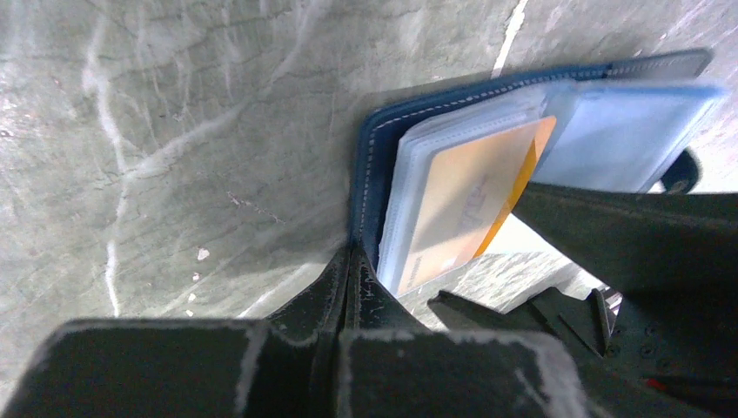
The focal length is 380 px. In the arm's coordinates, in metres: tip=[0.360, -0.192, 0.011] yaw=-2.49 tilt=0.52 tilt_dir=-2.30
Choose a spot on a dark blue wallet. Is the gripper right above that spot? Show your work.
Dark blue wallet: pixel (682, 64)
Spot straight below the gripper: (349, 250)
Error right in the image ≈ 0.176 m
Error up in the image ≈ 0.042 m
Image right, in the arm's axes = (cos(yaw), sin(yaw)) = (cos(-2.49), sin(-2.49)) = (-0.795, -0.606)
Image up, in the arm's axes = (-sin(yaw), cos(yaw)) = (0.606, -0.795)
Move = error right × image right + error up × image up = 0.176 × (-0.795, -0.606) + 0.042 × (0.606, -0.795) = (-0.114, -0.140) m
Target = tip + move = (0.360, -0.192) + (-0.114, -0.140) = (0.246, -0.332) m
Distance to move = √((-0.114)² + (-0.140)²) = 0.181 m
Lined up (within 0.02 m)? 0.181 ≥ 0.02, so no
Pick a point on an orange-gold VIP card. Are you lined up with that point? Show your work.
Orange-gold VIP card: pixel (480, 173)
Spot straight below the gripper: (349, 250)
Error right in the image ≈ 0.046 m
Error up in the image ≈ 0.033 m
Image right, in the arm's axes = (cos(yaw), sin(yaw)) = (cos(-2.49), sin(-2.49)) = (-0.795, -0.606)
Image up, in the arm's axes = (-sin(yaw), cos(yaw)) = (0.606, -0.795)
Move = error right × image right + error up × image up = 0.046 × (-0.795, -0.606) + 0.033 × (0.606, -0.795) = (-0.017, -0.054) m
Target = tip + move = (0.360, -0.192) + (-0.017, -0.054) = (0.343, -0.246) m
Distance to move = √((-0.017)² + (-0.054)²) = 0.057 m
Lined up (within 0.02 m)? 0.057 ≥ 0.02, so no
